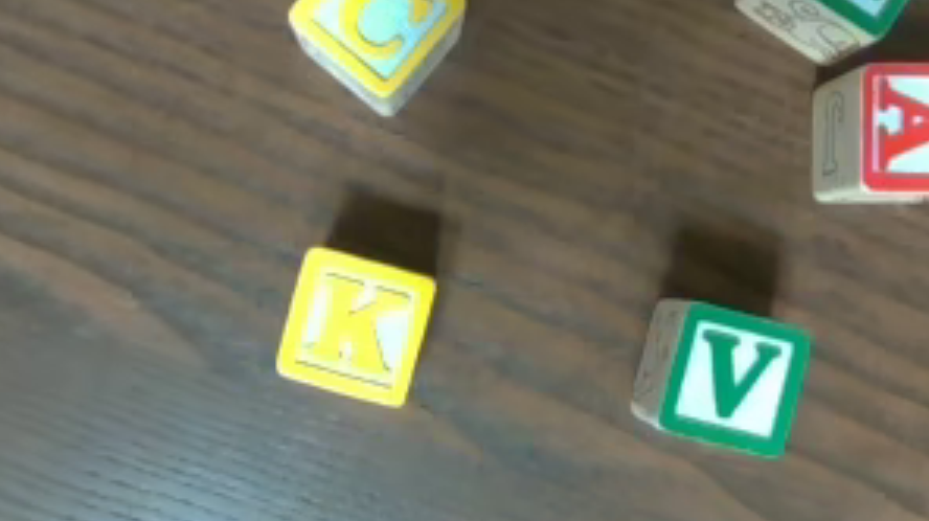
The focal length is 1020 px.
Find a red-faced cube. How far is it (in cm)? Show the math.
Location: (905, 114)
Edges: (900, 64), (900, 199)
Size in pixels = 199 - 64 = 135 px
Actual size ≈ 3.0 cm
Distance = focal length × actual size / size in pixels = 1020 × 3.0 / 135 = 22.7 cm
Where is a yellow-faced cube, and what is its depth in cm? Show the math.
Location: (359, 309)
Edges: (290, 309), (420, 345)
Size in pixels = √((420 - 290)² + (345 - 309)²) = 135 px
Actual size ≈ 3.0 cm
Distance = focal length × actual size / size in pixels = 1020 × 3.0 / 135 = 22.7 cm
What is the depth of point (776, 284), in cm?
26.0
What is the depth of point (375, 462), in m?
0.258
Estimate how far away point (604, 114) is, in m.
0.258
